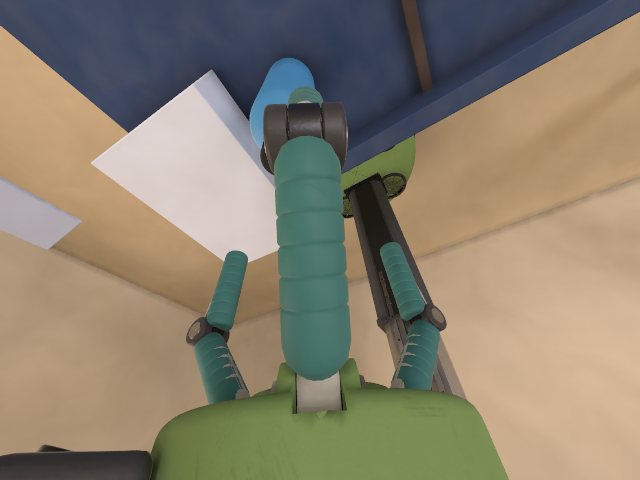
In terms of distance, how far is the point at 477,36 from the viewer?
304 millimetres

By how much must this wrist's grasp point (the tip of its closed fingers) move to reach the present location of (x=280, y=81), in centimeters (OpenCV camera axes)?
(-3.2, -13.5, 8.4)

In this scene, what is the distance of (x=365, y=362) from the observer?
158.9 centimetres

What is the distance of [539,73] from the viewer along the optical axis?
3.227 feet

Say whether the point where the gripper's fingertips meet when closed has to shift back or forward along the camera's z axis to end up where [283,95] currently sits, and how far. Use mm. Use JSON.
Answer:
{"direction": "forward", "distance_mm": 66}

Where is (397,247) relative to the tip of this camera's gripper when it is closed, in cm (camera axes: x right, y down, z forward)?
(5.3, 1.7, 1.3)

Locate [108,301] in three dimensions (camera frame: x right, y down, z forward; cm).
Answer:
(-156.2, 45.4, 171.1)

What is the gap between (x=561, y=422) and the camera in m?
1.018

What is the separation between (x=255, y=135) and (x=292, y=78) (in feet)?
0.232

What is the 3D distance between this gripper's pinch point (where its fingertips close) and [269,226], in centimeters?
29.9

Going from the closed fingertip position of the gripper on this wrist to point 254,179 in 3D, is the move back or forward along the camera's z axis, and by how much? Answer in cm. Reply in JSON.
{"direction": "forward", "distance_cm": 21.6}

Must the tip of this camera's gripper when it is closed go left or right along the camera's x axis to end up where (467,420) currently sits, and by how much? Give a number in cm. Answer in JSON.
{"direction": "right", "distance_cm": 3.2}

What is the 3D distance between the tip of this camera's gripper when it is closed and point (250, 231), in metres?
0.317

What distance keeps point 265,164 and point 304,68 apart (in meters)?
0.192

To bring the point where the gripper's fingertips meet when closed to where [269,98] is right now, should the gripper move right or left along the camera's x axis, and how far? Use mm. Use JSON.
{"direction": "left", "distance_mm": 39}

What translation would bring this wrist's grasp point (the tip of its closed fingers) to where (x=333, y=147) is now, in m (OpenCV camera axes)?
(0.007, -0.005, -0.087)

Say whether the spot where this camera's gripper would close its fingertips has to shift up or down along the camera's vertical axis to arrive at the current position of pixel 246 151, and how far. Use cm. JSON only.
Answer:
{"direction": "up", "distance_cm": 10.9}

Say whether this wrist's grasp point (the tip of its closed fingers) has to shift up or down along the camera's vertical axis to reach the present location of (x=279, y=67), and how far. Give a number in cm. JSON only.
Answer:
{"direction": "up", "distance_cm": 18.5}

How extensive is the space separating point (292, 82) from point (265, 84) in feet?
0.099

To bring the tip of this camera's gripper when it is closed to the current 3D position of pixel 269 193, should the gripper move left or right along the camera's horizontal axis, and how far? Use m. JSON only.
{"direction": "left", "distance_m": 0.076}
